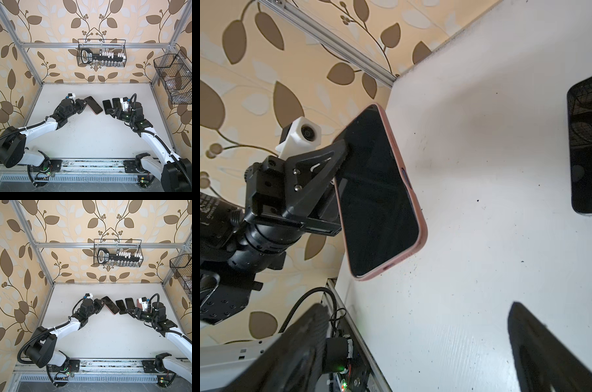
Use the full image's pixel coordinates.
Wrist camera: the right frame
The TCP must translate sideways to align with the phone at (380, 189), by 2.8 centimeters to the left.
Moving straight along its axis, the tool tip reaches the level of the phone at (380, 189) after 10.2 centimeters.
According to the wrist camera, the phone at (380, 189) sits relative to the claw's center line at 0.6 centimeters up.
